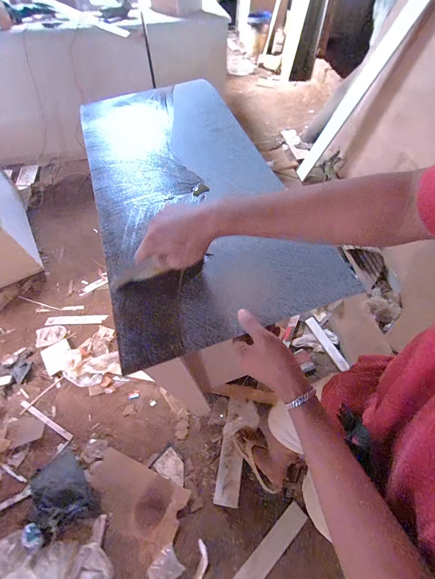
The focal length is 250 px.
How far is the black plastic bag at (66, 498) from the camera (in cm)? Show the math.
Opposite edges: (22, 540), (98, 497)
Real size ~ 36.0 cm
Apparent size = sqrt((98 - 22)**2 + (540 - 497)**2) = 87 px
Depth = focal length * real size / apparent size = 250 * 36.0 / 87 = 103.4 cm
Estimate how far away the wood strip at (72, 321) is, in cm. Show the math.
Opposite edges: (46, 320), (105, 319)
Real size ~ 36.4 cm
Apparent size = sqrt((105 - 46)**2 + (320 - 319)**2) = 59 px
Depth = focal length * real size / apparent size = 250 * 36.4 / 59 = 154.2 cm
